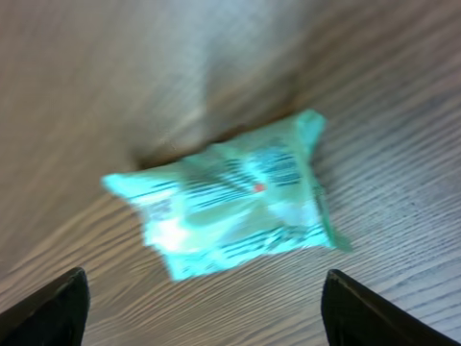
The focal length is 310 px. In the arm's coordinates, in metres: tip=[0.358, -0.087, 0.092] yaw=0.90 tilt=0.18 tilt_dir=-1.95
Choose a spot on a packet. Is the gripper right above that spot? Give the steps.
Packet: at (229, 205)
Where the gripper would land: (230, 168)
Gap right in the image: about 0.001 m
Gap up in the image: about -0.019 m
Image right, in the arm's axes = (cos(yaw), sin(yaw)) = (cos(0.90), sin(0.90)) = (0.622, 0.783)
Image up, in the arm's axes = (-sin(yaw), cos(yaw)) = (-0.783, 0.622)
Move = gap right * image right + gap up * image up = 0.001 * (0.622, 0.783) + (-0.019) * (-0.783, 0.622) = (0.015, -0.011) m
Goal = tip + move = (0.358, -0.087) + (0.015, -0.011) = (0.373, -0.098) m
Distance to move = sqrt(0.015^2 + (-0.011)^2) = 0.019 m
Lined up (within 0.02 m)? 0.019 < 0.02, so yes
